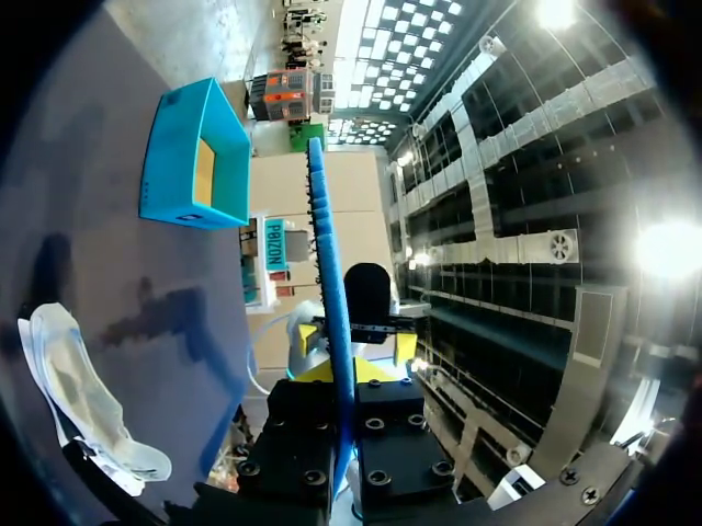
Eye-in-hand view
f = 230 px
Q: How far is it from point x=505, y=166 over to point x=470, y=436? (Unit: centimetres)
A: Roughly 639.1 cm.
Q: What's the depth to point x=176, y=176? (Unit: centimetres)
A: Roughly 30.8 cm.
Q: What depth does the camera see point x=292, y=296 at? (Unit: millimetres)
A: Roughly 2212 mm.
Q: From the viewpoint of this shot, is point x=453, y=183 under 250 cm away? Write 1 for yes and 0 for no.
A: 0
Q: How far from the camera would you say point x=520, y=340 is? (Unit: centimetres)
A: Roughly 331.3 cm.
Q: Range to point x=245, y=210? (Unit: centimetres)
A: Roughly 67.0 cm.
